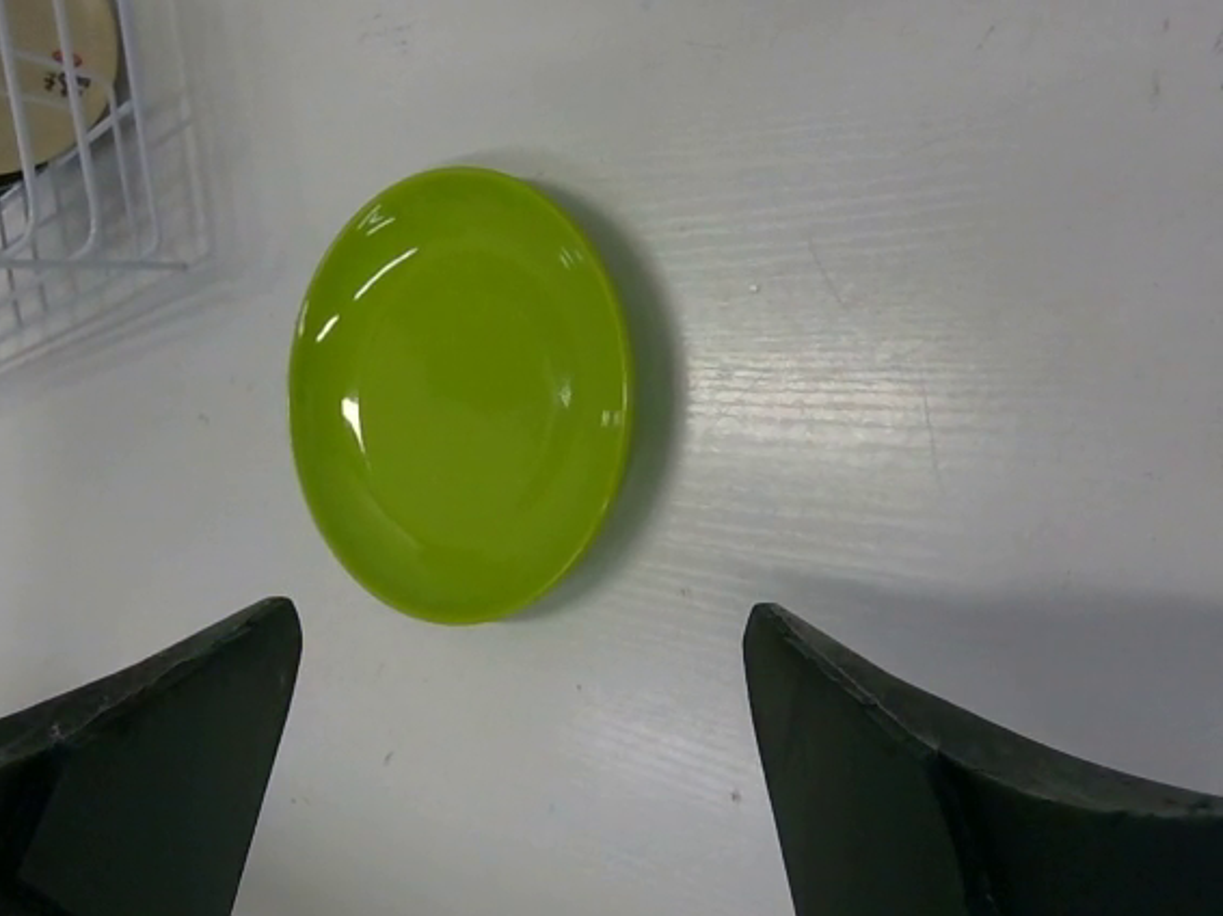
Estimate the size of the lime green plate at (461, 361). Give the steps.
Physical size ≈ 14.8 cm
Opposite edges: (460, 169), (460, 621)
Size in pixels = 621 − 169 = 452 px
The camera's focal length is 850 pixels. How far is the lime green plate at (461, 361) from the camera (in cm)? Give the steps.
Distance = focal length × physical size ÷ size in pixels = 850 × 14.8 ÷ 452 = 27.8 cm
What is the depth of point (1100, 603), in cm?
19.6
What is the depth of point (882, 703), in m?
0.096
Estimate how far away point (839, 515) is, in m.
0.229
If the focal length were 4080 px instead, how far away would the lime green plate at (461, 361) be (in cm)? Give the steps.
Distance = focal length × physical size ÷ size in pixels = 4080 × 14.8 ÷ 452 = 133.6 cm
